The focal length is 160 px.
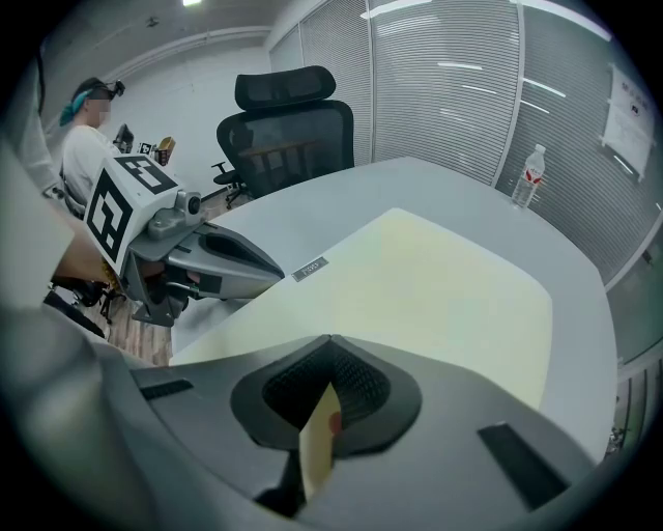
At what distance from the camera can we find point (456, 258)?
0.15 meters

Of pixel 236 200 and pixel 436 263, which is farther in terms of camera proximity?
pixel 236 200

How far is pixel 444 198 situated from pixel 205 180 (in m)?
3.78

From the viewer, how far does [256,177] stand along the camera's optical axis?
0.47 meters

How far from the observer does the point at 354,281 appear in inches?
5.83

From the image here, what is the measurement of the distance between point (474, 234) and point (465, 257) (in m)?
0.19

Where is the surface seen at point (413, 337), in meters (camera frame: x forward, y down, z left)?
(0.117, 0.063, -0.069)

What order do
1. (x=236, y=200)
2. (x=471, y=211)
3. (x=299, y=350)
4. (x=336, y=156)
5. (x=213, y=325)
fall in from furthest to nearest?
(x=236, y=200), (x=336, y=156), (x=471, y=211), (x=213, y=325), (x=299, y=350)

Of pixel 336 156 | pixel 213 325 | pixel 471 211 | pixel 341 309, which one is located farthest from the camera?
pixel 336 156

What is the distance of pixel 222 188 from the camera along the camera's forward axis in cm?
270.6

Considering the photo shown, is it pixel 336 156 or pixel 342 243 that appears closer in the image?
pixel 342 243

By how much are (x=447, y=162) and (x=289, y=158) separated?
1087 millimetres

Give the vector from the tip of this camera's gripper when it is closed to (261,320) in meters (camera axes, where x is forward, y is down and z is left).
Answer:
(0.029, 0.002, 0.060)

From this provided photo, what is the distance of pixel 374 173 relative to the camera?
1.566ft

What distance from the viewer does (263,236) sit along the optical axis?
0.28m

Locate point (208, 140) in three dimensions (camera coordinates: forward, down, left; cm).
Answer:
(203.6, -229.3, 232.6)

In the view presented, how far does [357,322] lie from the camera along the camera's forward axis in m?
0.13

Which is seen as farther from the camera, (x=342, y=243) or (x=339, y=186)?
(x=339, y=186)

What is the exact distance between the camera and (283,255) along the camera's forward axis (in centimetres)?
24.5

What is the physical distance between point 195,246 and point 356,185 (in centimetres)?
40.9

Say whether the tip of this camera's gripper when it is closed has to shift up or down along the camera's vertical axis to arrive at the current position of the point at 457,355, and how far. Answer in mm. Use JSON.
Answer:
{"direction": "down", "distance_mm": 28}

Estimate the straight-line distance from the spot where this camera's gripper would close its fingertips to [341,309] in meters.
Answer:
0.04

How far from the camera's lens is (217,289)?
0.12 metres

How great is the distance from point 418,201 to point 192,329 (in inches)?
19.64

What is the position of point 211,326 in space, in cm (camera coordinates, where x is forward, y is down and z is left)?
(16.8, 8.3, 15.8)

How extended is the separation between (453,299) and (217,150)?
151.51 inches

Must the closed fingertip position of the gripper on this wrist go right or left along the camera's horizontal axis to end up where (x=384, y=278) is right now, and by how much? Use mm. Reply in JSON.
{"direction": "right", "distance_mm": 57}
